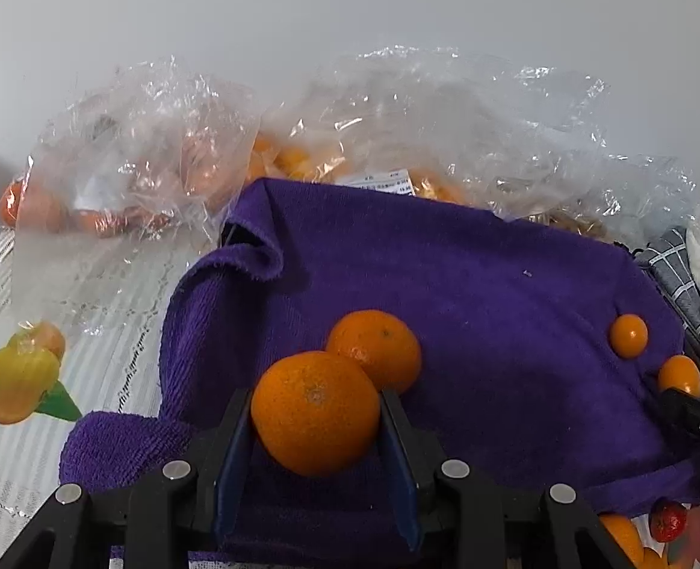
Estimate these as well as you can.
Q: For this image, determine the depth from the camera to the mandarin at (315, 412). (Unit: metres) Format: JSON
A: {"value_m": 0.093}
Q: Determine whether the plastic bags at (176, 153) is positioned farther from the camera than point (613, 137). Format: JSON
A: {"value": false}
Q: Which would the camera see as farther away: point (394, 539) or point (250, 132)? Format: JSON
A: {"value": "point (250, 132)"}
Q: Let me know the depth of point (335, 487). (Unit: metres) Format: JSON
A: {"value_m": 0.122}
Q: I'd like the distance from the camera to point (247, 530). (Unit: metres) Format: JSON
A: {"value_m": 0.082}
